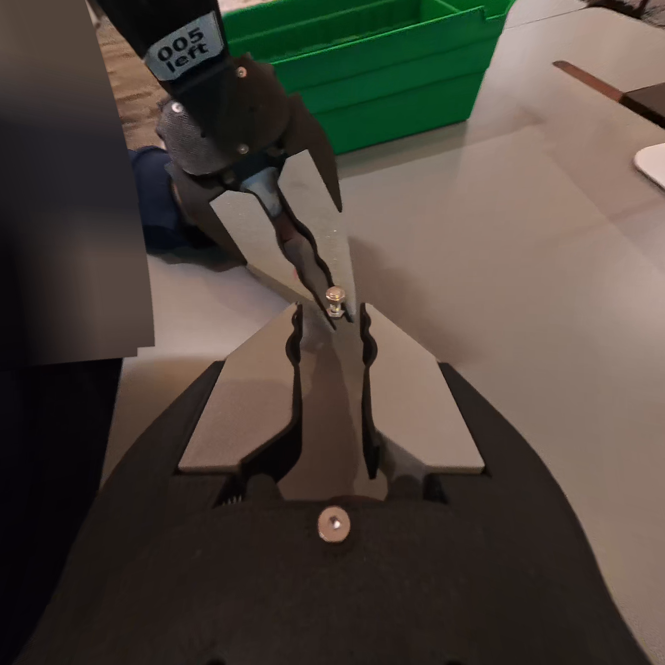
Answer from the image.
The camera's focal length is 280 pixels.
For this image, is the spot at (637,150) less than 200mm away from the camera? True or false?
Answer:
false
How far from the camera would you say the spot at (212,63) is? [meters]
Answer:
I'd say 0.153m.
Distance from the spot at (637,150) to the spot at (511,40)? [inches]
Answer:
I'd say 13.2in.
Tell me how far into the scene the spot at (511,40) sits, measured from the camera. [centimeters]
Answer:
About 45.6cm.
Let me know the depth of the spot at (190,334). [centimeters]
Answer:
24.6cm.
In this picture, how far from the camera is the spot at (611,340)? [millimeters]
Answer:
Its depth is about 197mm.
